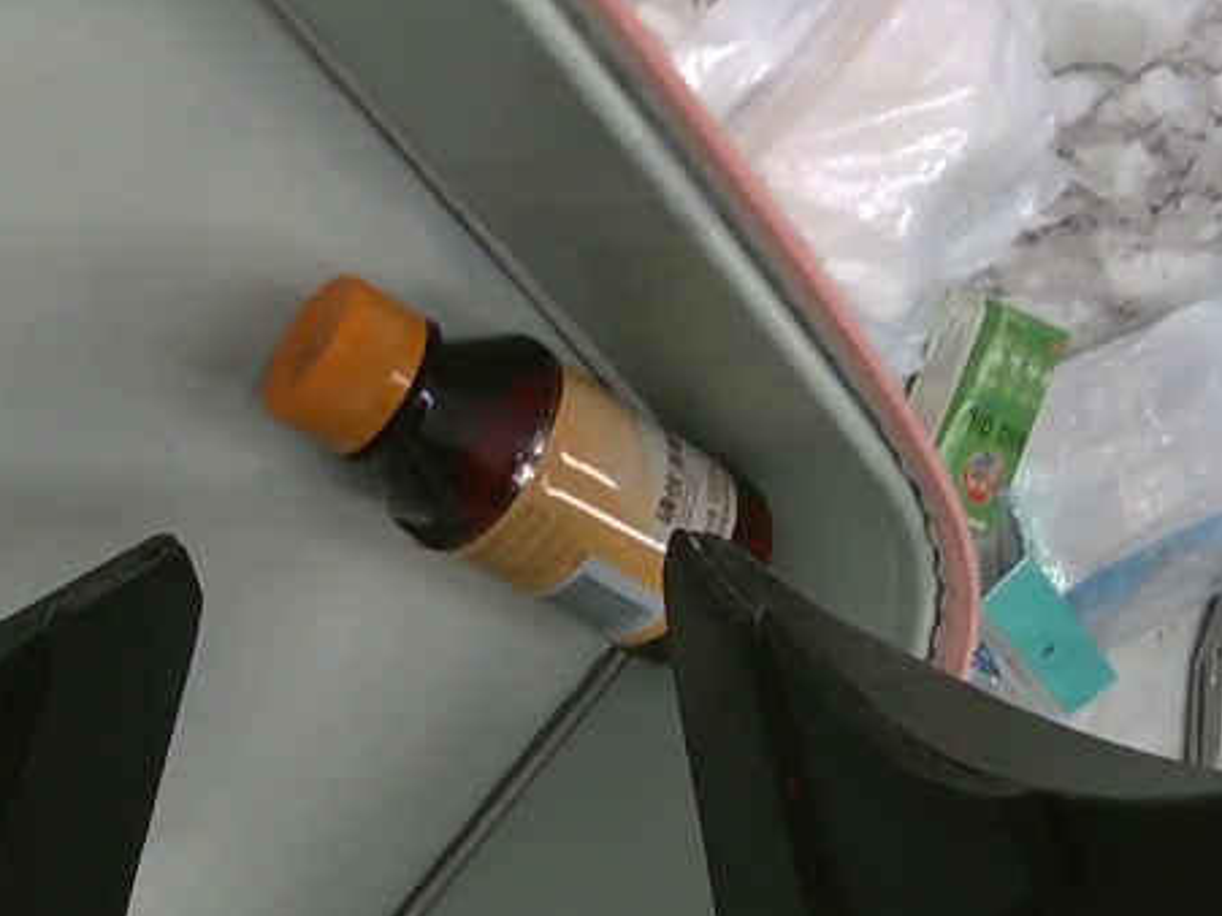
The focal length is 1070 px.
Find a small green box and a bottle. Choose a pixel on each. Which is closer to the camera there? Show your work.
Small green box: pixel (976, 394), depth ≈ 27.2 cm
Bottle: pixel (513, 464), depth ≈ 18.3 cm
Compare the depths: 18.3 < 27.2
Closer: bottle
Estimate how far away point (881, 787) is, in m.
0.072
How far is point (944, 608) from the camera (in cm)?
18.6
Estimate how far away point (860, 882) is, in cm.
7.6
